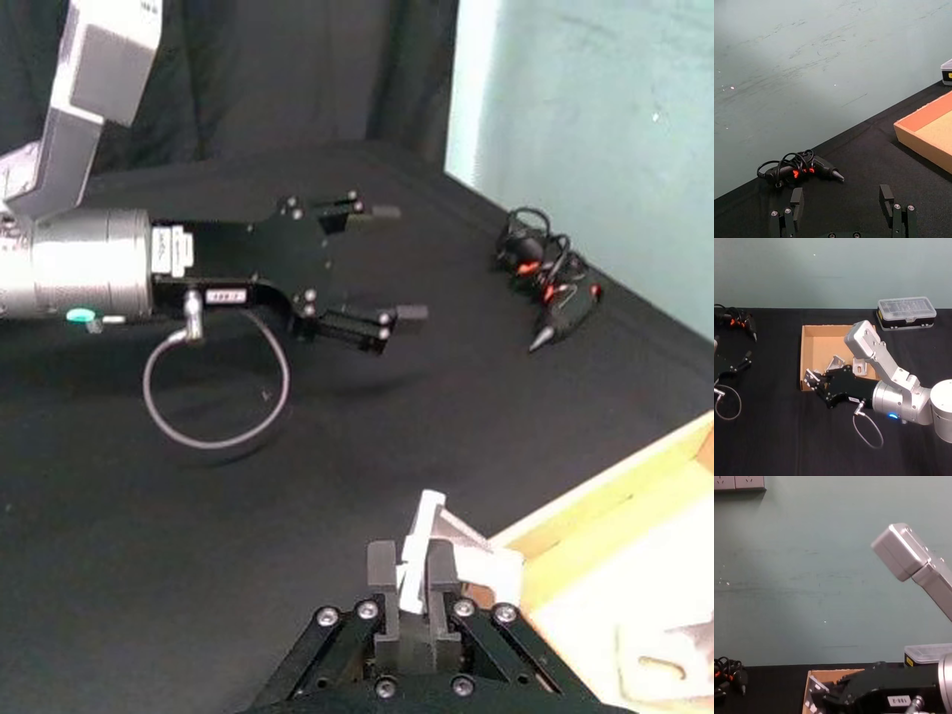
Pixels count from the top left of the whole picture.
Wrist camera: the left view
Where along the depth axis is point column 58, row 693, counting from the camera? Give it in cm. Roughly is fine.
Roughly 26 cm
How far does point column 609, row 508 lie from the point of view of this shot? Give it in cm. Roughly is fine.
Roughly 34 cm
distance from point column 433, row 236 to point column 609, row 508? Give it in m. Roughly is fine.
Roughly 0.34 m
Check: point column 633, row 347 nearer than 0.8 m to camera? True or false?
True
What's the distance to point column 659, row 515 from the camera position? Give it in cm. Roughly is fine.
Roughly 35 cm
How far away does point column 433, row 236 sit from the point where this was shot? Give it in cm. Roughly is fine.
Roughly 60 cm
